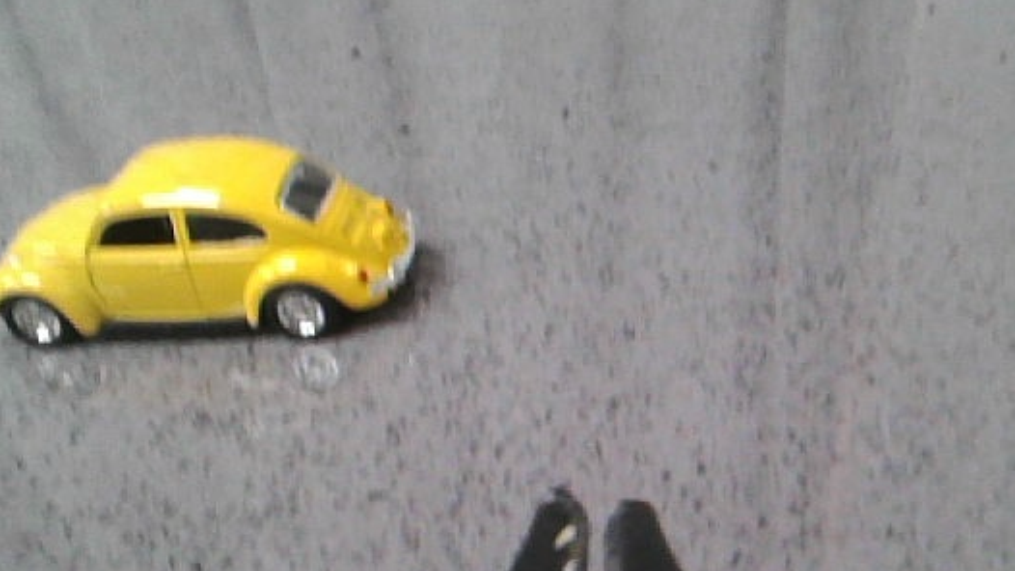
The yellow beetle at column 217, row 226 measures two inches across.
